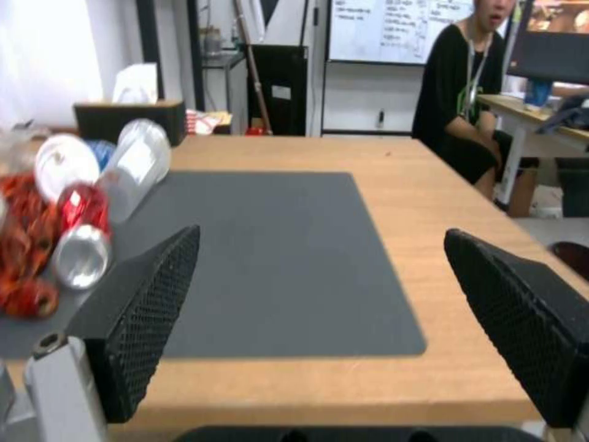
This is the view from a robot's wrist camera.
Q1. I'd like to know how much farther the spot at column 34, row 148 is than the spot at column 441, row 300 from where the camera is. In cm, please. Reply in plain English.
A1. Measured from the camera, the spot at column 34, row 148 sits behind the spot at column 441, row 300 by 20.2 cm.

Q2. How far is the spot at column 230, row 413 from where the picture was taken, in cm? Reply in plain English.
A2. The spot at column 230, row 413 lies at roughly 22.7 cm from the camera.

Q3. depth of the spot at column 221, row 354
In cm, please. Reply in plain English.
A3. The camera's distance to the spot at column 221, row 354 comes out to 26.4 cm.

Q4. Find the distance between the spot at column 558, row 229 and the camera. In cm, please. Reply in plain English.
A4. The camera sees the spot at column 558, row 229 at a depth of 134.8 cm.

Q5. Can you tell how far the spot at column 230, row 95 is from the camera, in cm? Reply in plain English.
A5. The camera's distance to the spot at column 230, row 95 comes out to 179.6 cm.

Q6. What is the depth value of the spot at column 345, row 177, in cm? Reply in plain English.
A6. The spot at column 345, row 177 is at a depth of 59.0 cm.

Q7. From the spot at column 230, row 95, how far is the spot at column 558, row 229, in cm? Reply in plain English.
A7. The actual distance between the spot at column 230, row 95 and the spot at column 558, row 229 is close to 176.5 cm.

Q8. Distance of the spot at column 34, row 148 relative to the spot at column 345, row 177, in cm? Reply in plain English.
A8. distance from the spot at column 345, row 177 to the spot at column 34, row 148 is roughly 57.0 cm

